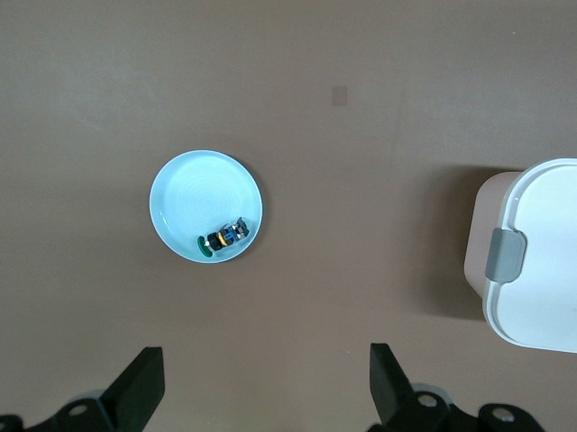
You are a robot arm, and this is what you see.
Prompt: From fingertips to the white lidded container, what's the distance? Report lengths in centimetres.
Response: 40.1 centimeters

